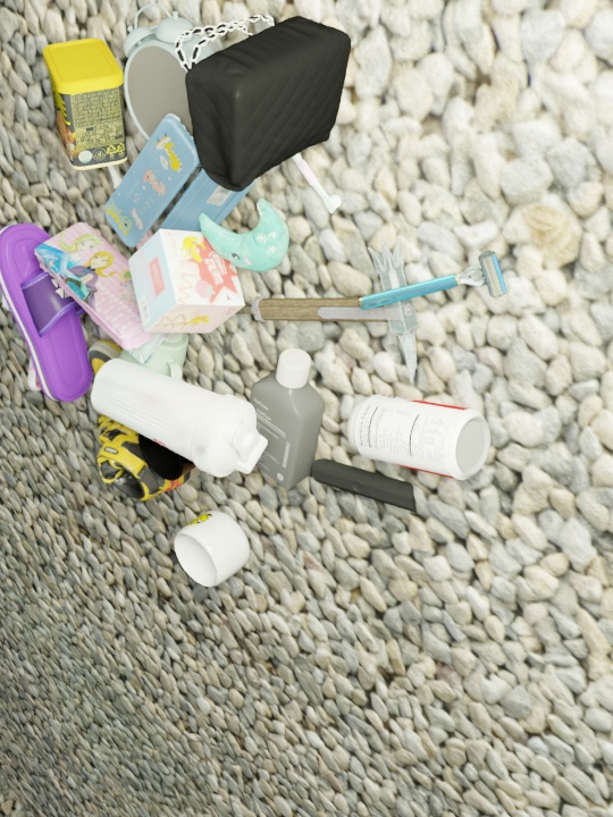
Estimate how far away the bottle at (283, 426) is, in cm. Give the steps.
Edge pixels: (282, 351), (296, 485)
True size across the line of sight ≈ 15.7 cm
Apparent size = sqrt((296 - 282)^2 + (485 - 351)^2) = 135 px
Focal length ≈ 1040 px
Depth = focal length * true size / apparent size = 1040 * 15.7 / 135 = 120.9 cm
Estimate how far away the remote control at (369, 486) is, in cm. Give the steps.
Edge pixels: (310, 467), (415, 499)
True size across the line of sight ≈ 12.5 cm
Apparent size = sqrt((415 - 310)^2 + (499 - 467)^2) = 110 px
Depth = focal length * true size / apparent size = 1040 * 12.5 / 110 = 118.2 cm
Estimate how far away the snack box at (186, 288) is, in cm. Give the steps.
Edge pixels: (131, 281), (239, 281)
True size across the line of sight ≈ 12.2 cm
Apparent size = 239 - 131 = 108 px
Depth = focal length * true size / apparent size = 1040 * 12.2 / 108 = 117.5 cm
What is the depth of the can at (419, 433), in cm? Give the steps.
Edge pixels: (349, 418), (490, 451)
True size across the line of sight ≈ 14.6 cm
Apparent size = sqrt((490 - 349)^2 + (451 - 418)^2) = 145 px
Depth = focal length * true size / apparent size = 1040 * 14.6 / 145 = 104.7 cm
